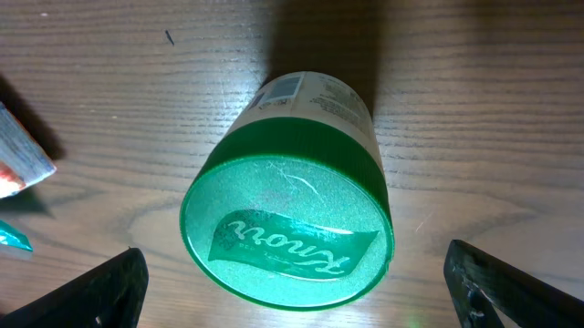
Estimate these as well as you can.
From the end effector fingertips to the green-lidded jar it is 0.016 m.
